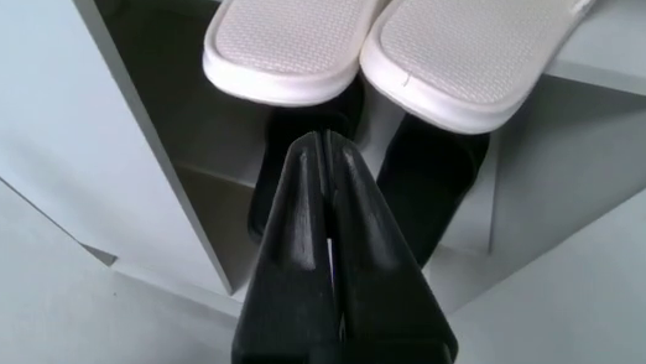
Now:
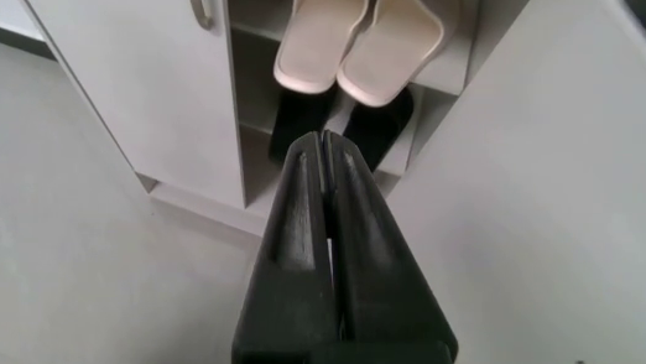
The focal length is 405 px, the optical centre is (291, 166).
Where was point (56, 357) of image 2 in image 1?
out of view
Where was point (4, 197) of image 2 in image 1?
out of view
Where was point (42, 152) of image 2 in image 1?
out of view
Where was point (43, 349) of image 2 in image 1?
out of view
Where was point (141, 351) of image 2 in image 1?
out of view
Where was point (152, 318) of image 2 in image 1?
out of view
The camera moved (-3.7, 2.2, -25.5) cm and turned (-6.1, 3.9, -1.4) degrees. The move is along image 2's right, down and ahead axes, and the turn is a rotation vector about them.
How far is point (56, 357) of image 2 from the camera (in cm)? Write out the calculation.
In image 1: out of view, so can't triangulate
Depth: about 87.7 cm
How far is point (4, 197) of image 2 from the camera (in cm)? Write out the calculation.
In image 1: out of view, so can't triangulate
Depth: about 96.7 cm
